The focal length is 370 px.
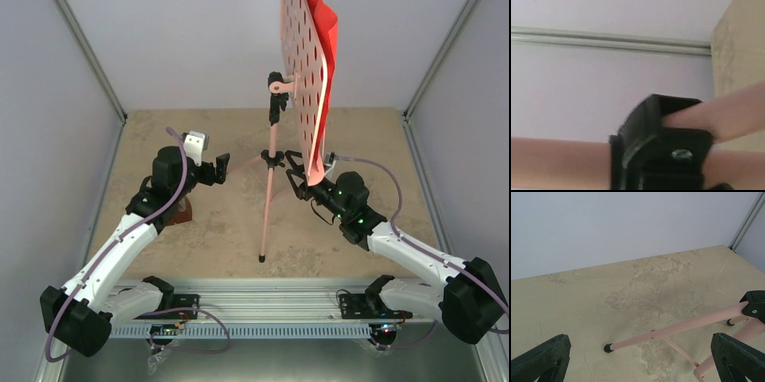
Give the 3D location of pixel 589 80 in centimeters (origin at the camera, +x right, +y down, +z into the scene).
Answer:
(-11.3, -3.2, 83.1)

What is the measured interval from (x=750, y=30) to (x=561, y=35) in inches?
16.30

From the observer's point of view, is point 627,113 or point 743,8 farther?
point 627,113

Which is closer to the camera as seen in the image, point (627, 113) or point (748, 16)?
point (748, 16)

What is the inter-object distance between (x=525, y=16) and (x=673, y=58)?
35.6cm

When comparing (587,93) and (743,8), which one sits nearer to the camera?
(743,8)

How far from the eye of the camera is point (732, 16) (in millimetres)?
747

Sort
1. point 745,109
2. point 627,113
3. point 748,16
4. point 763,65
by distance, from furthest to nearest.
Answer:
point 627,113 > point 748,16 > point 763,65 > point 745,109

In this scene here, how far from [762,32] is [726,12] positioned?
182mm

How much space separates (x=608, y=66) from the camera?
2.798 ft

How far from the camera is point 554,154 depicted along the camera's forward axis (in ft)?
0.413

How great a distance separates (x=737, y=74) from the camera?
2.311 feet

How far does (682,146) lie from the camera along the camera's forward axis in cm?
11.4

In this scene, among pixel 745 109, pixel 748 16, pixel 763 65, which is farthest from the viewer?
pixel 748 16

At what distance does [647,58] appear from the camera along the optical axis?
34.58 inches

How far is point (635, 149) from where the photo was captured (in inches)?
4.57

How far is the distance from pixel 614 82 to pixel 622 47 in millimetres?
90

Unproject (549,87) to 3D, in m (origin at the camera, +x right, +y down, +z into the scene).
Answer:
(-0.199, -0.017, 0.809)

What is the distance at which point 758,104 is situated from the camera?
0.112 metres

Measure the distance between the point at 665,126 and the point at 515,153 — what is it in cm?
5.3

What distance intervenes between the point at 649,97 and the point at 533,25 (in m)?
0.759

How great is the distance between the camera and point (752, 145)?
621mm

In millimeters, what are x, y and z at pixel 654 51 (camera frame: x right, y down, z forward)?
(37, -102, 882)
